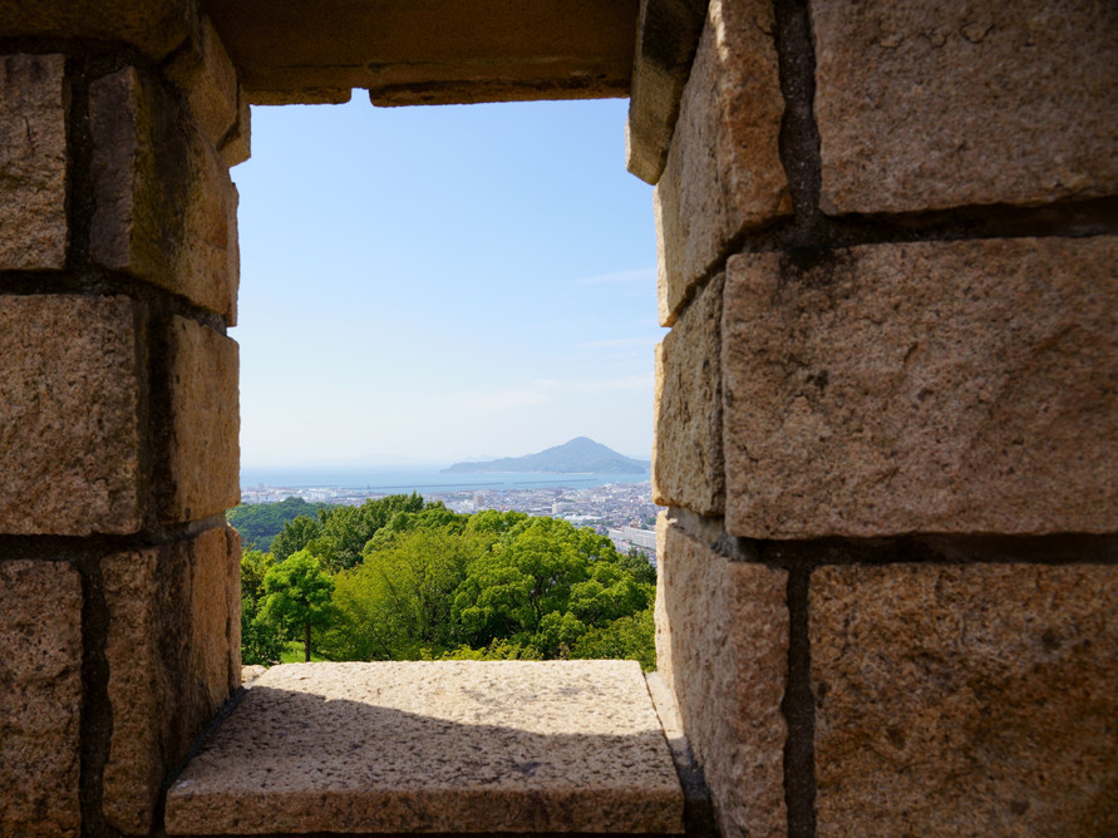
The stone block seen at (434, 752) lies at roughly 1.117 metres from the camera.
